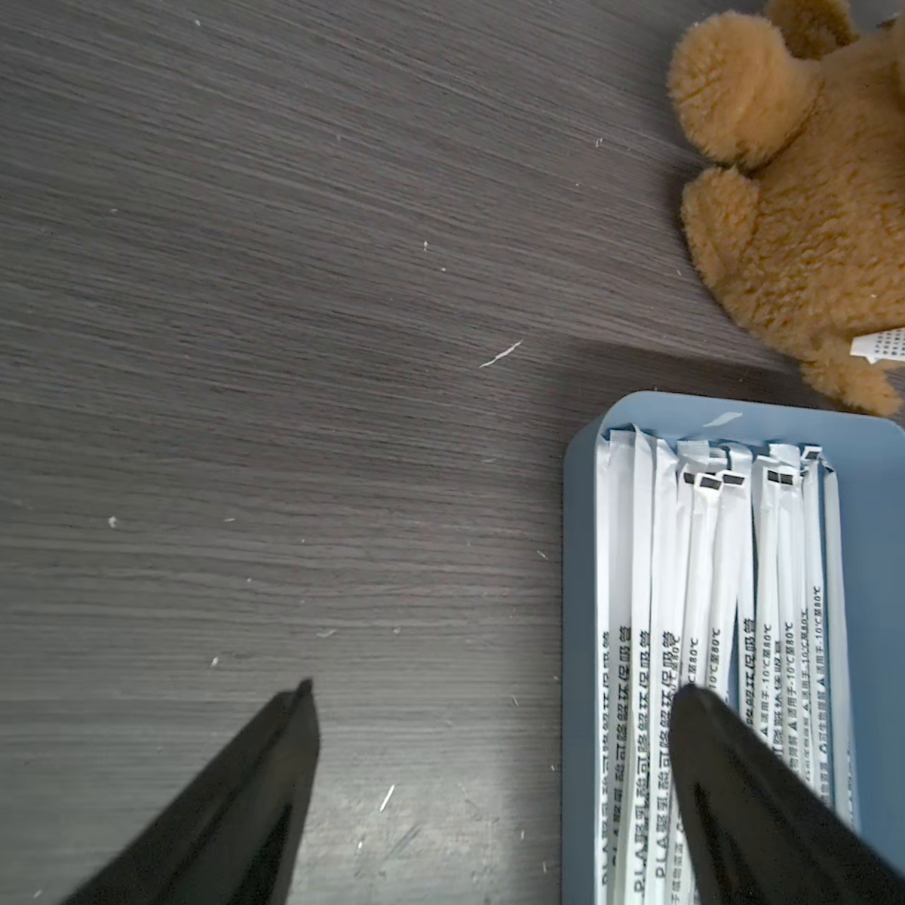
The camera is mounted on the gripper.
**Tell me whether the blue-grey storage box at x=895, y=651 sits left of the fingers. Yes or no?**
No

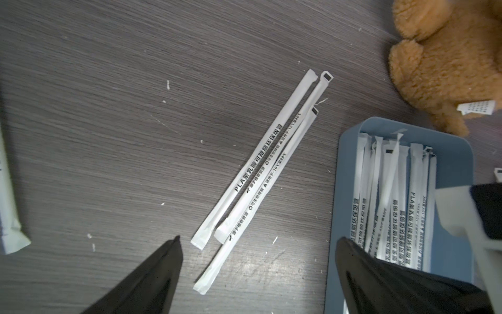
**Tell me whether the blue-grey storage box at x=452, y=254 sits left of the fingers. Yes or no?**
No

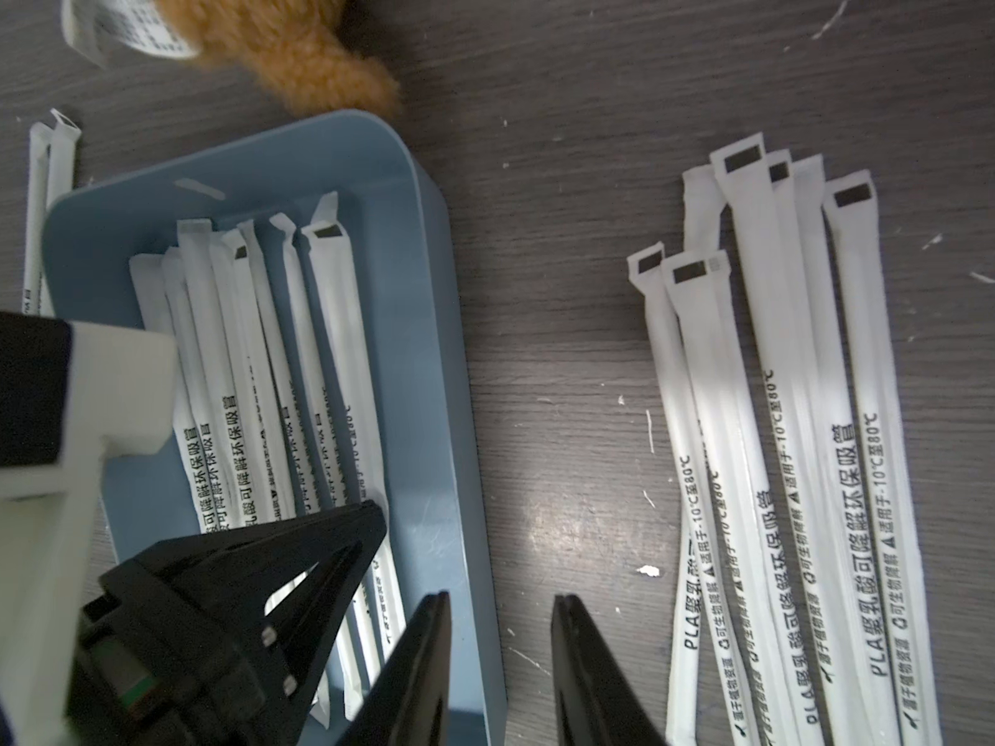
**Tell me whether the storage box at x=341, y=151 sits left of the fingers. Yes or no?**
Yes

